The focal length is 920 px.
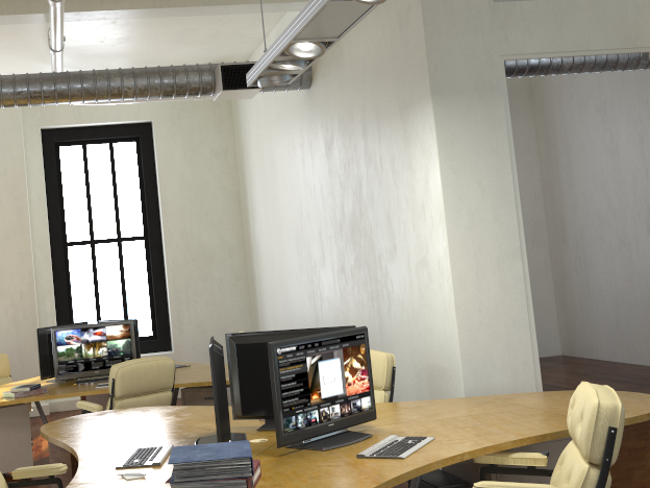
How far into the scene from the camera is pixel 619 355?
43.1 feet

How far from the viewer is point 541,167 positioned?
14.6m

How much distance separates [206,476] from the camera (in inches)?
134

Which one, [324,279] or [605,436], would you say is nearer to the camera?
[605,436]

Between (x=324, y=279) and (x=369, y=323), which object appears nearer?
(x=369, y=323)

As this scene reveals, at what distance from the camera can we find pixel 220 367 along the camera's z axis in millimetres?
4632

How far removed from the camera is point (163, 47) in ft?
35.7

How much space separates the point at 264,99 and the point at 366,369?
6.84 m

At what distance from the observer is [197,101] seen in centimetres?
1317

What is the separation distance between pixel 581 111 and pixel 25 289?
318 inches

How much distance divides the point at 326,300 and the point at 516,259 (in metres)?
3.14

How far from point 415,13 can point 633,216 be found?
22.2 feet

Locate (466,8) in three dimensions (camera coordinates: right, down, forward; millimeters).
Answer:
(992, -1681, 6763)

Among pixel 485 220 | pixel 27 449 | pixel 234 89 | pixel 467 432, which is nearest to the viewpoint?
pixel 467 432

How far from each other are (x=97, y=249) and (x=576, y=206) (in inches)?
424

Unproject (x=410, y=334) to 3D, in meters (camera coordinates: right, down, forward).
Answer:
(0.66, 0.71, 7.43)

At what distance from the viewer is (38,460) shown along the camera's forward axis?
349 inches

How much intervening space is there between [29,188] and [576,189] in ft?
25.4

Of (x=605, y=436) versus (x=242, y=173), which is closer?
(x=605, y=436)

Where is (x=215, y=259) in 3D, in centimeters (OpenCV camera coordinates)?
(-158, 22, 1312)

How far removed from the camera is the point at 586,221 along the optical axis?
44.5 ft

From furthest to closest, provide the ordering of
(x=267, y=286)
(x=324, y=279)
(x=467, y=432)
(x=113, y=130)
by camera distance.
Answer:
(x=113, y=130) > (x=267, y=286) > (x=324, y=279) > (x=467, y=432)

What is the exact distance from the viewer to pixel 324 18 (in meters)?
4.71
